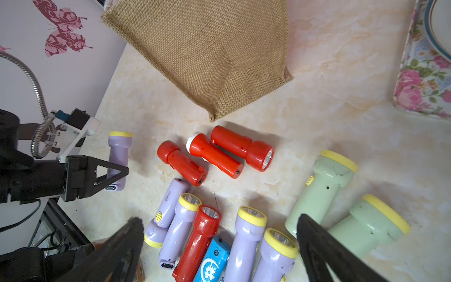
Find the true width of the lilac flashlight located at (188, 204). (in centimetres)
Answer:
3.6 cm
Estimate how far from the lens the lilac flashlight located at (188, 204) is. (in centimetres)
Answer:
29.1 cm
